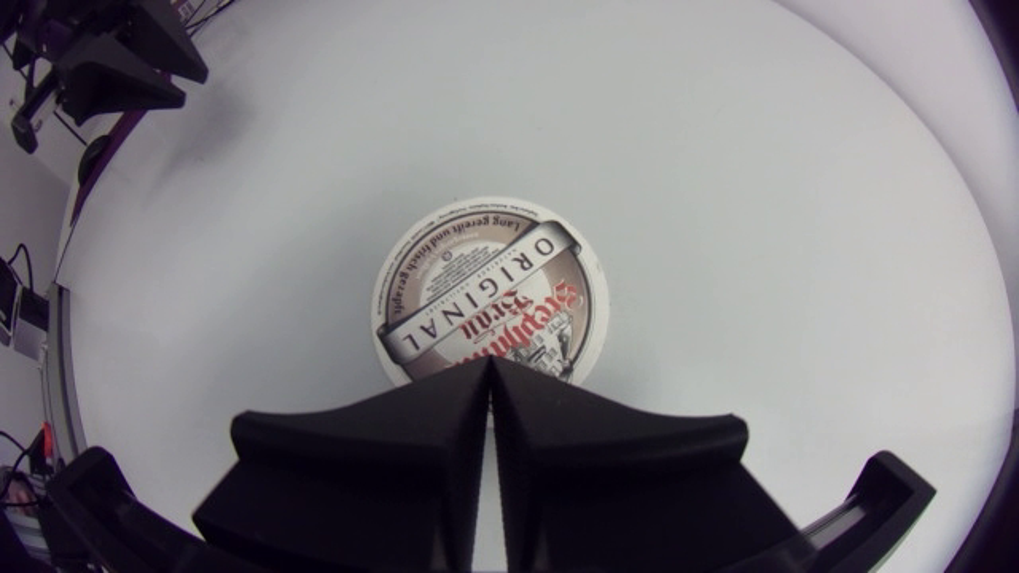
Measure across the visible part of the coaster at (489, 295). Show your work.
Actual size: about 10.1 cm
Edges: (373, 292), (607, 290)
Apparent size = sqrt((607 - 373)^2 + (292 - 290)^2) = 234 px
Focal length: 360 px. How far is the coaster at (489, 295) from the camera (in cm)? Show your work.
Depth = focal length * actual size / apparent size = 360 * 10.1 / 234 = 15.5 cm
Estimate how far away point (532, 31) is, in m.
0.221
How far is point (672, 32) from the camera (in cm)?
21.0
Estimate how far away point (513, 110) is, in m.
0.189
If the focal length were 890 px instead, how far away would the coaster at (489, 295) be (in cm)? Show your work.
Depth = focal length * actual size / apparent size = 890 * 10.1 / 234 = 38.4 cm
